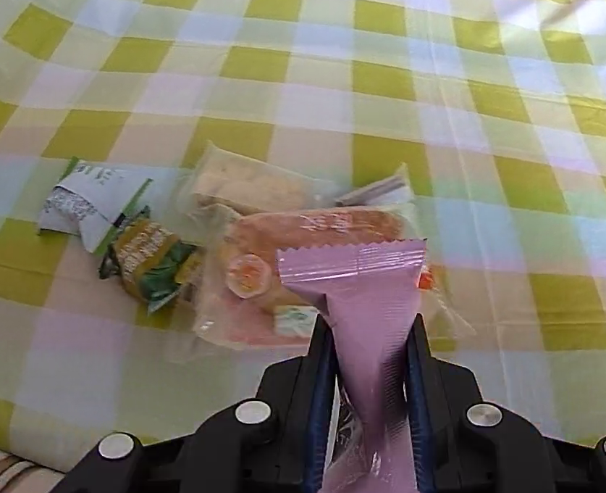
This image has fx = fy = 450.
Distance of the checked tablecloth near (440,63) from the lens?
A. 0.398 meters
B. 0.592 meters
A
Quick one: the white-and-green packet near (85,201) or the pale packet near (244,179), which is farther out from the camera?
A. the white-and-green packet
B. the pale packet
B
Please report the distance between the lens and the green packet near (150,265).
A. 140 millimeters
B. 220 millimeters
B
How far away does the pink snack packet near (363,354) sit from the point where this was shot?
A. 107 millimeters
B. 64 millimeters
A
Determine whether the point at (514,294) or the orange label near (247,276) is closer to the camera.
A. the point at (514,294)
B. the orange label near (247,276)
B
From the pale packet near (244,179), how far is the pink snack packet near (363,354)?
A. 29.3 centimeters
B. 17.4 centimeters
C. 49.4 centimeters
B
